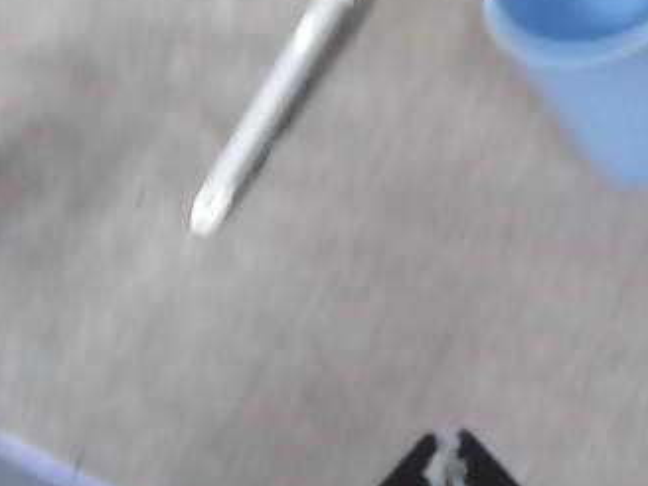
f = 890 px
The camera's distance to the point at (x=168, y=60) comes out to 57 cm.
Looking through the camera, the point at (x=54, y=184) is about 57 cm away.
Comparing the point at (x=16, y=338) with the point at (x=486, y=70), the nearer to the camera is the point at (x=486, y=70).
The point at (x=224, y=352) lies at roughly 44 cm from the camera.
